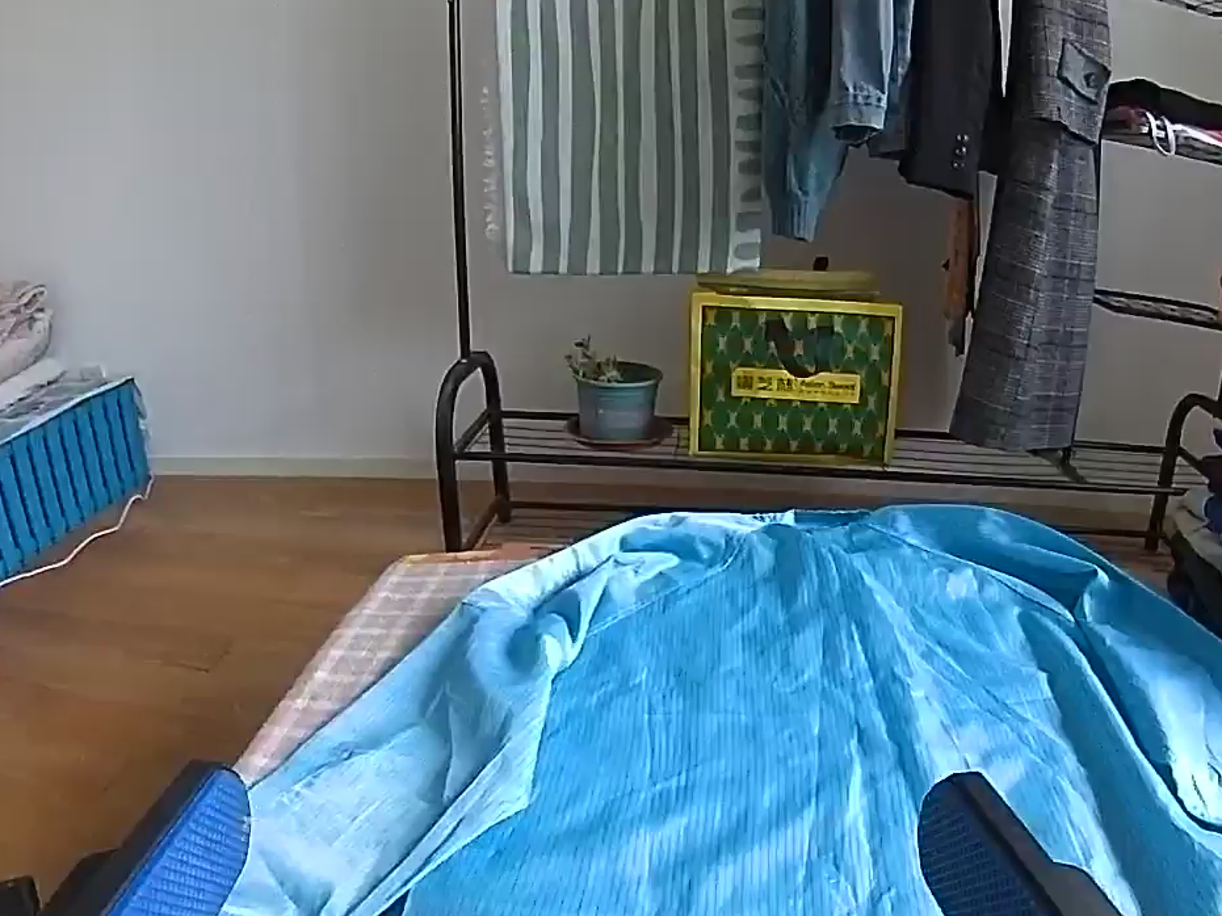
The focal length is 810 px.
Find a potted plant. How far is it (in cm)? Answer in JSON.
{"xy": [620, 391], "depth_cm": 133.8}
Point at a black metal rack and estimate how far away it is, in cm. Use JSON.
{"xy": [1174, 469], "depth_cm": 131.6}
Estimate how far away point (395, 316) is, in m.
1.792
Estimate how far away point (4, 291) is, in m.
1.764
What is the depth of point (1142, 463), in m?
1.336
